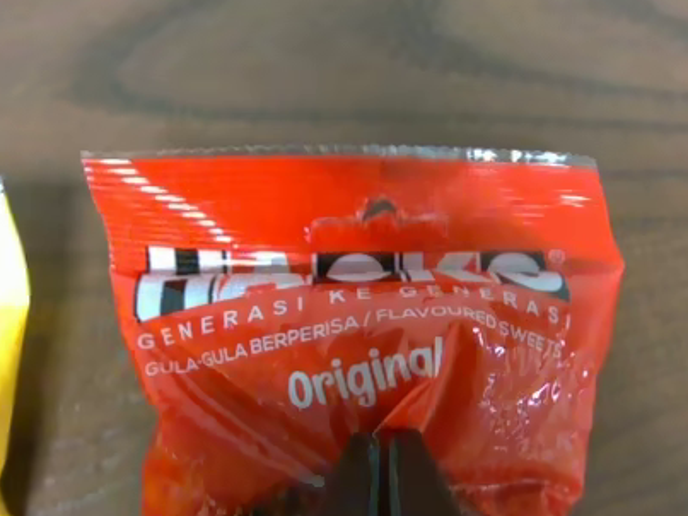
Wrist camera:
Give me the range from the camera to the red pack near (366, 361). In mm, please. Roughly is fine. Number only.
104
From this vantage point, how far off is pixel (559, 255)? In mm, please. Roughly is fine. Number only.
116
